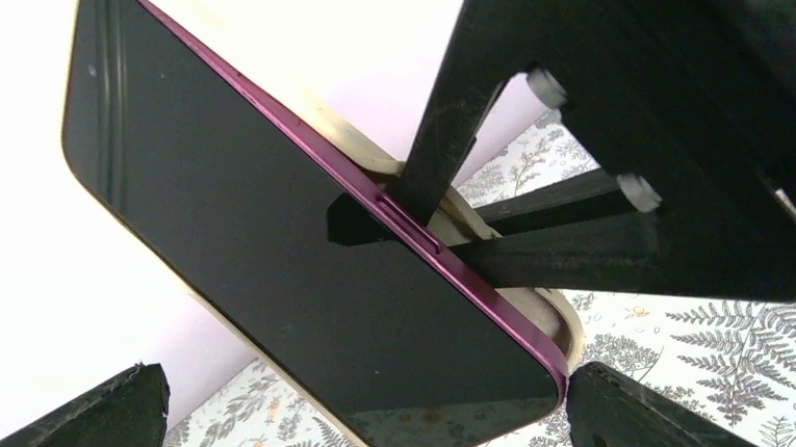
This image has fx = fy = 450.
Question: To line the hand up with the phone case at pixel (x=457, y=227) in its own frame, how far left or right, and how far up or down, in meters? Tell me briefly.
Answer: The gripper should go 0.02 m right and 0.03 m up.

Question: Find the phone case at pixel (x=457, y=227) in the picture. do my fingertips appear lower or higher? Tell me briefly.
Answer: The fingertips are lower in the picture.

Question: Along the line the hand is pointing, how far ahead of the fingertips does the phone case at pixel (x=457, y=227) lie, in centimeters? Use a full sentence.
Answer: Along the gripper's pointing direction, the phone case at pixel (x=457, y=227) lies ahead of the fingertips by 2 cm.

